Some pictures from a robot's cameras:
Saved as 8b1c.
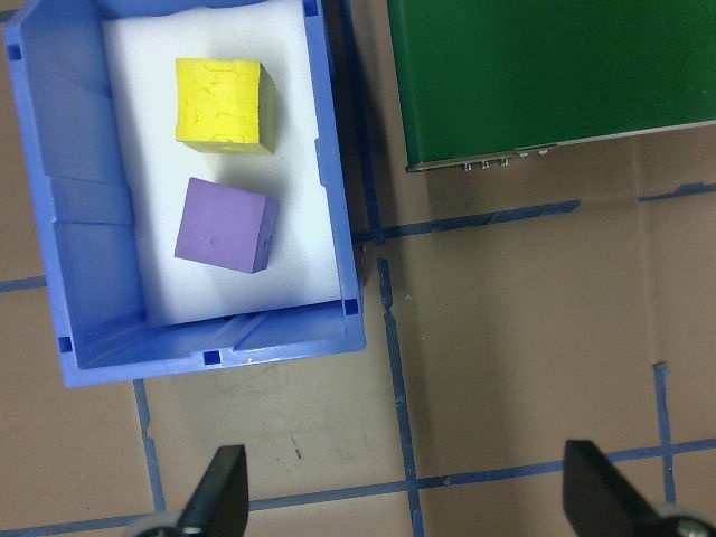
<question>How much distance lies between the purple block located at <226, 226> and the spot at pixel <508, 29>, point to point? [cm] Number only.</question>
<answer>24.8</answer>
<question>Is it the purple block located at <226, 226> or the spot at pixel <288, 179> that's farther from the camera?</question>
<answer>spot at pixel <288, 179></answer>
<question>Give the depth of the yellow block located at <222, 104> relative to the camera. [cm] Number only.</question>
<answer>36.6</answer>
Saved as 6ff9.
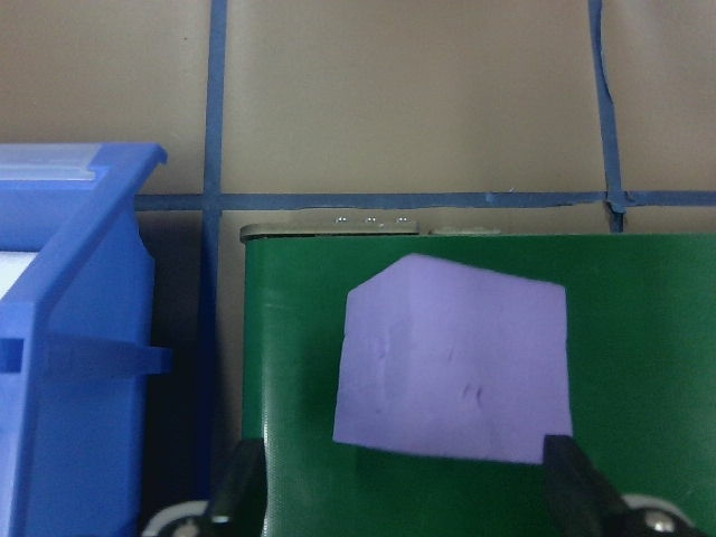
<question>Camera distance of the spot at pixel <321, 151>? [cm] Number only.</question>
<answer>31.2</answer>
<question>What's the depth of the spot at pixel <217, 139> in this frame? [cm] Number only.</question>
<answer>31.1</answer>
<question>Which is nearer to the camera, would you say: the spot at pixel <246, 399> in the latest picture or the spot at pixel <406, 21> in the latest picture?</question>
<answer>spot at pixel <246, 399> in the latest picture</answer>
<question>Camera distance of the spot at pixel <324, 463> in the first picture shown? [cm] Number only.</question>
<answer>48.0</answer>
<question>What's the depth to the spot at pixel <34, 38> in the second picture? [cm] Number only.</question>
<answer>31.9</answer>
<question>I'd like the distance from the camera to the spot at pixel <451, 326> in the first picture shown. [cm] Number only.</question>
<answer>46.6</answer>
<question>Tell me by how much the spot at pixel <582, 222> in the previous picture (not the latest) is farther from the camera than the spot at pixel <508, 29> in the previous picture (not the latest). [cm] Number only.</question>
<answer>8.1</answer>
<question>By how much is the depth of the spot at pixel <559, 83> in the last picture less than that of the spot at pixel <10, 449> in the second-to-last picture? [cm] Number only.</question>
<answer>16.3</answer>
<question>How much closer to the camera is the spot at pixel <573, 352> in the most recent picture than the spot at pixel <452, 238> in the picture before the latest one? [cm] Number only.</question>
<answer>23.7</answer>
